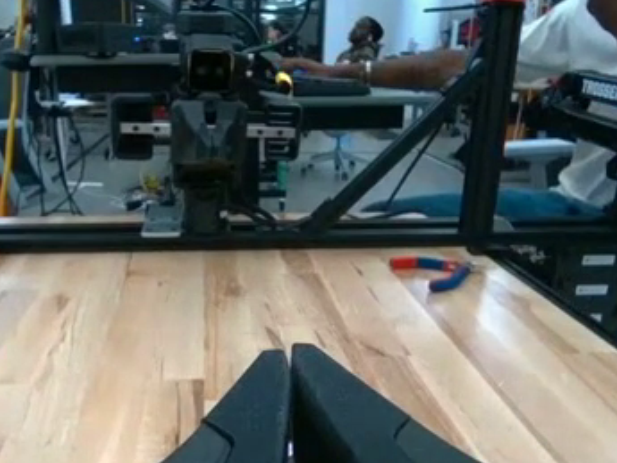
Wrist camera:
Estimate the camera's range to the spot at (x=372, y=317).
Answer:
I'd estimate 0.583 m.
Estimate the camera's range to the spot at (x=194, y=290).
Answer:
I'd estimate 0.623 m.
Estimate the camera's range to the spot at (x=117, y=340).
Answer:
I'd estimate 0.505 m.
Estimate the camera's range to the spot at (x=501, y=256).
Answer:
I'd estimate 0.778 m.
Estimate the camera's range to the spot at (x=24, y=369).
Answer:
I'd estimate 0.448 m.
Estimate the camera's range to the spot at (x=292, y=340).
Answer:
I'd estimate 0.526 m.
